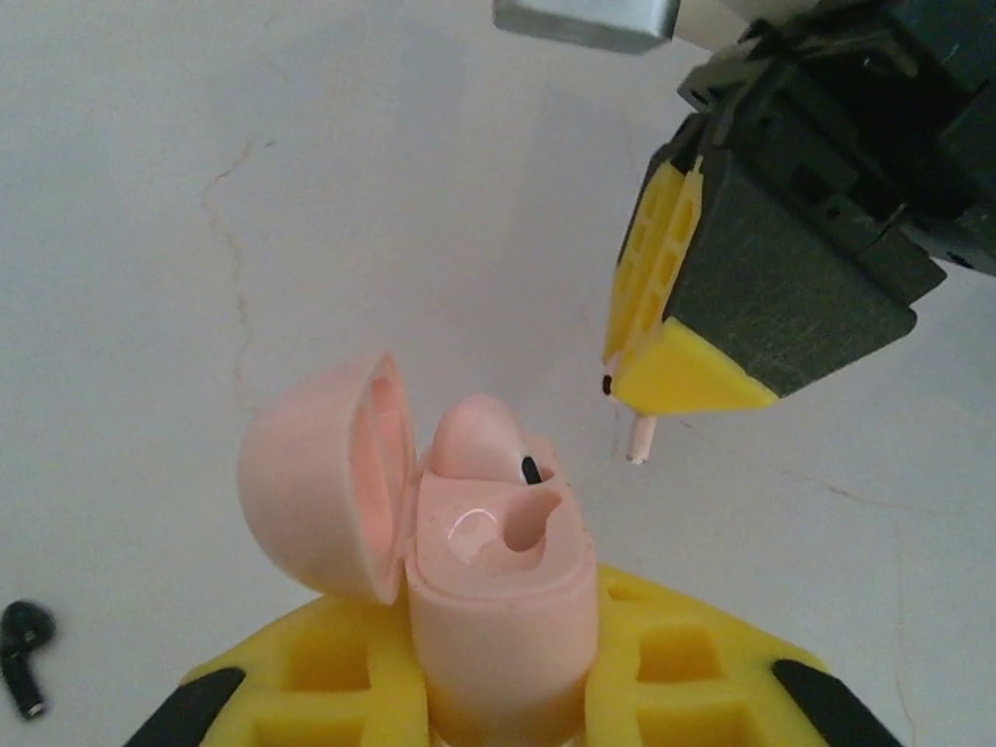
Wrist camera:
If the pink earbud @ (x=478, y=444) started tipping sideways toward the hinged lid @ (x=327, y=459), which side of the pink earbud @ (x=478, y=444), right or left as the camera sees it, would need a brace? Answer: left
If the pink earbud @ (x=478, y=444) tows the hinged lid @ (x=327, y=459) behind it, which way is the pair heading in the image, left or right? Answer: right
